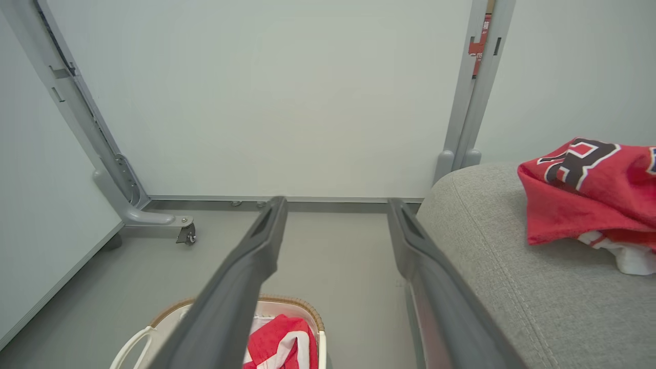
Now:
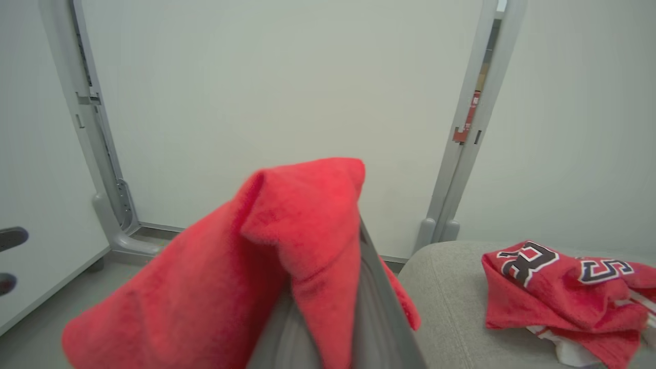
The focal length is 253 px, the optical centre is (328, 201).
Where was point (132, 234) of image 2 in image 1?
[144, 208]
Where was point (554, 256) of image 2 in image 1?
[614, 147]
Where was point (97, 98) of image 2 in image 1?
[73, 68]
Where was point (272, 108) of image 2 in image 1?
[257, 45]
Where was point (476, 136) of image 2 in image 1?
[495, 44]
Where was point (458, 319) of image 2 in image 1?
[494, 241]
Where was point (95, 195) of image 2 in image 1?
[94, 171]
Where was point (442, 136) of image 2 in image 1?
[456, 49]
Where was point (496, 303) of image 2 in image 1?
[540, 215]
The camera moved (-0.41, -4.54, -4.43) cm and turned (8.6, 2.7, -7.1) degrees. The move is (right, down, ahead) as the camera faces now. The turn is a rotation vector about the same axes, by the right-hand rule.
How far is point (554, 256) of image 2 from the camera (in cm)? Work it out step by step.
In image 1: (614, 147)
Lens distortion: too large to triangulate
Depth by eye ≈ 27.0 cm
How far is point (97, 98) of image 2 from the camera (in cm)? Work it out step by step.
In image 1: (73, 68)
Lens distortion: too large to triangulate
Depth by eye ≈ 70.1 cm
